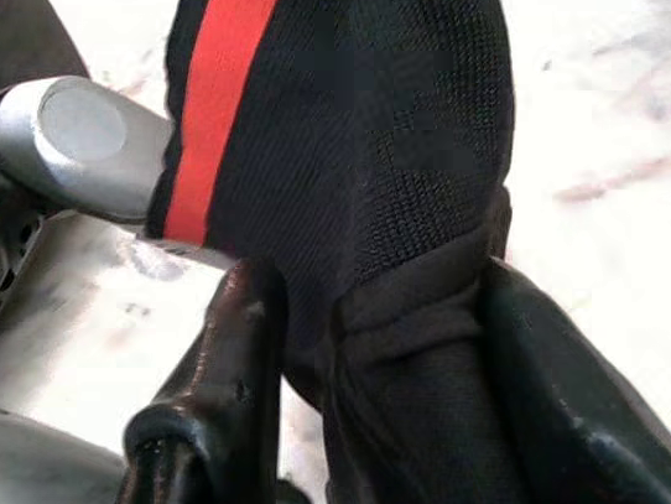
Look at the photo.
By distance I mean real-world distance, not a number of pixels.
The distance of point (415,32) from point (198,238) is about 8.5 cm.
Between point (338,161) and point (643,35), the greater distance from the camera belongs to point (643,35).
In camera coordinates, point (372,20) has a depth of 8.3 cm.
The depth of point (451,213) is 7.7 cm.
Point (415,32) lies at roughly 7.9 cm from the camera.
